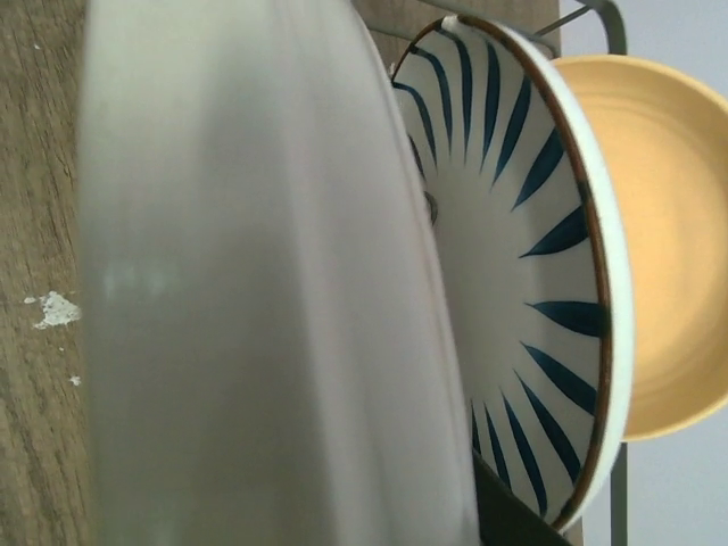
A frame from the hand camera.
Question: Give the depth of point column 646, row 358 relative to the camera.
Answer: 21.2cm.

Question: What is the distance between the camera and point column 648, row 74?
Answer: 18.0cm.

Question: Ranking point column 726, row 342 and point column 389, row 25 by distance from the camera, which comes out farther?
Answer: Point column 389, row 25.

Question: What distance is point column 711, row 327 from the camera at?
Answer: 19.2cm.

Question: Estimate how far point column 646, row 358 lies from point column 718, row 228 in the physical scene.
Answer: 6.8cm.

